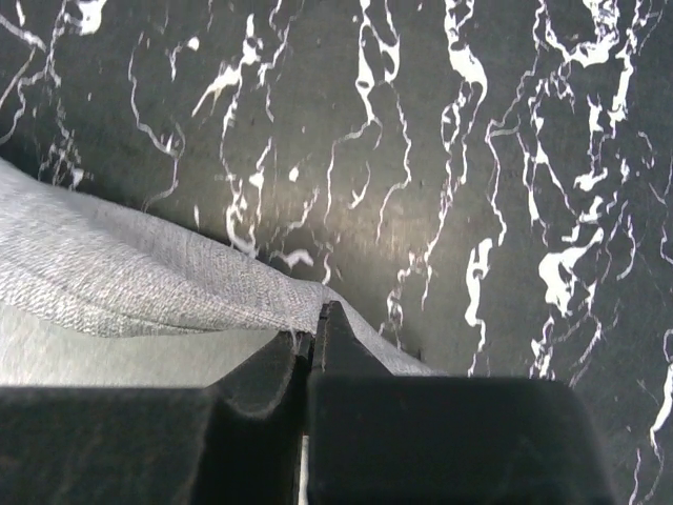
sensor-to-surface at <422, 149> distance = 10.6 inches
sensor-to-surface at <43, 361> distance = 9.9 inches
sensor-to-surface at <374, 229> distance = 10.5 inches
